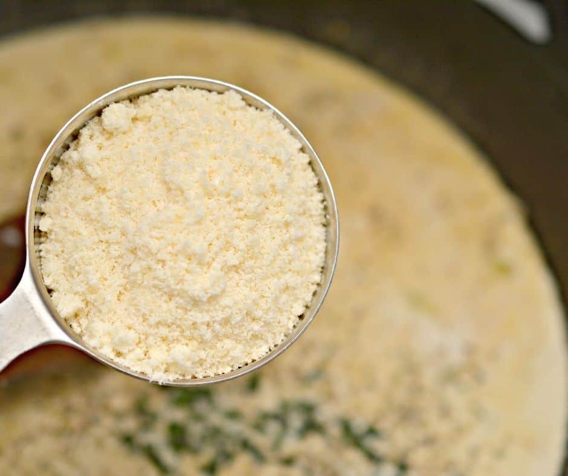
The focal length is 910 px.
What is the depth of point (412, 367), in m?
0.258
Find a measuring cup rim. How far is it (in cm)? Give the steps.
Location: (146, 90)
Edges: (47, 148), (327, 288)
Span in the image = √((327 − 47)² + (288 − 148)²) = 313 px
True span ≈ 6.3 cm
Depth = focal length × true span ÷ span in the image = 910 × 6.3 ÷ 313 = 18.3 cm
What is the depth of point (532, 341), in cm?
26.9
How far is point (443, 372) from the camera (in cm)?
25.9
